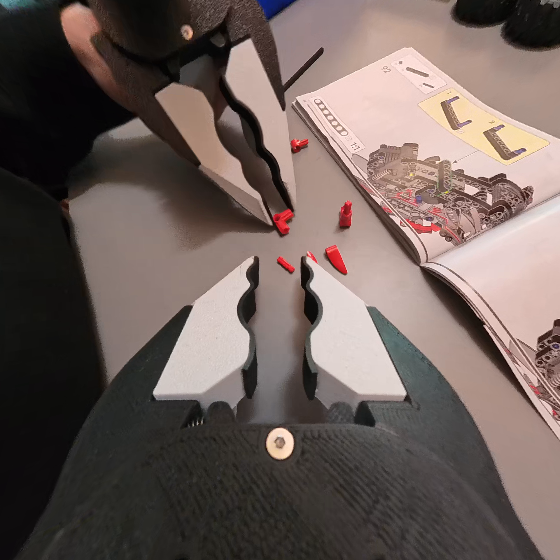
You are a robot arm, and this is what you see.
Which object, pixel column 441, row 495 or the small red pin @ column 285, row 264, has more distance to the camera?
small red pin @ column 285, row 264
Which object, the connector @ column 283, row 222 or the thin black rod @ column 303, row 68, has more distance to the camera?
thin black rod
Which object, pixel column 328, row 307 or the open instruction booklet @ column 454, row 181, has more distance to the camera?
open instruction booklet @ column 454, row 181
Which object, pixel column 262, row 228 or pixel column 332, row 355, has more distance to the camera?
pixel column 262, row 228
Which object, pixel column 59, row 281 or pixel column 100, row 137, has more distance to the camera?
pixel column 100, row 137
